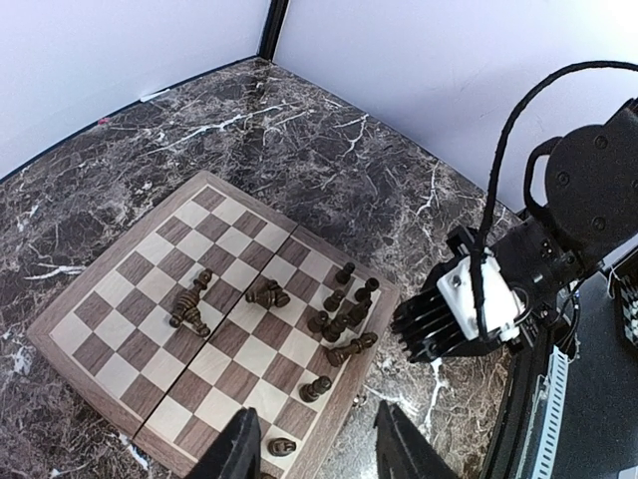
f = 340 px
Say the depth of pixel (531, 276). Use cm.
19.1 centimetres
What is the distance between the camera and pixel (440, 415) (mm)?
329 millimetres
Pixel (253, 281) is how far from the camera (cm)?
34.0 centimetres
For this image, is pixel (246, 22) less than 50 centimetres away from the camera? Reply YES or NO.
NO
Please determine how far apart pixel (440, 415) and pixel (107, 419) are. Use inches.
13.1 inches
